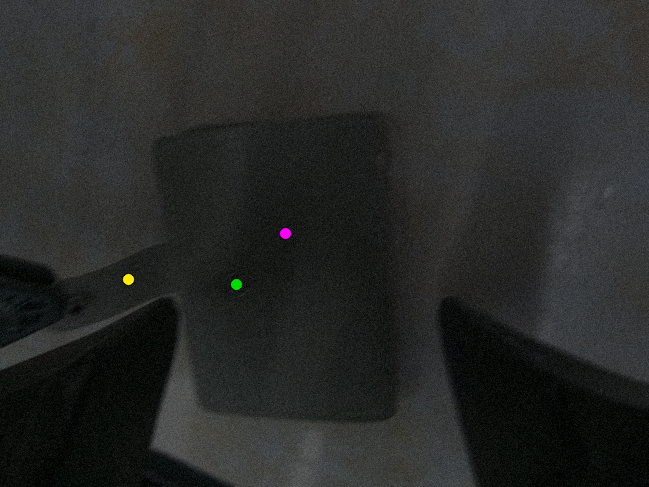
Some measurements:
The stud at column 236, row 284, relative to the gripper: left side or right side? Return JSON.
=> {"answer": "left"}
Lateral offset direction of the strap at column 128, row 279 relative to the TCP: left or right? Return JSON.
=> {"answer": "left"}
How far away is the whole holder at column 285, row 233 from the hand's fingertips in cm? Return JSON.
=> {"answer_cm": 2.6}
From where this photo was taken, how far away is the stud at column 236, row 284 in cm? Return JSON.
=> {"answer_cm": 15.2}
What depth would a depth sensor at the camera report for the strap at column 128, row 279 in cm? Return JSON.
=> {"answer_cm": 15.3}
